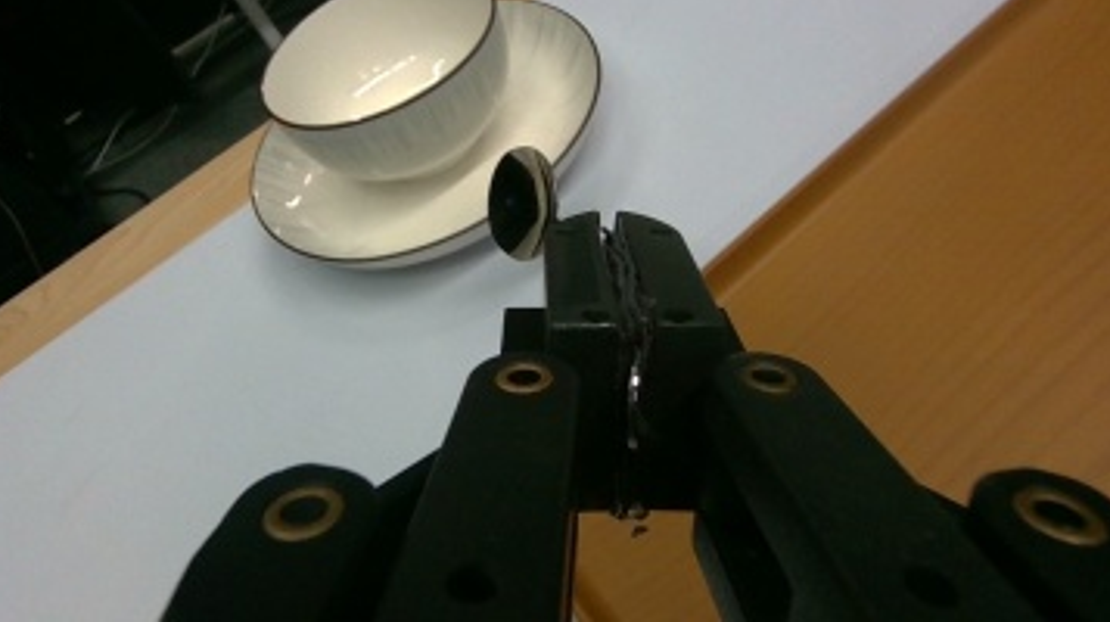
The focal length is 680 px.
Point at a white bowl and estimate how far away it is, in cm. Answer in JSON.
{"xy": [380, 88], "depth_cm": 34.9}
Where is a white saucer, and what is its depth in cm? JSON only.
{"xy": [359, 225], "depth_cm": 32.2}
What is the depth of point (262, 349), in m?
0.31
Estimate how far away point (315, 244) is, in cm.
30.6
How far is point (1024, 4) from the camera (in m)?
0.29
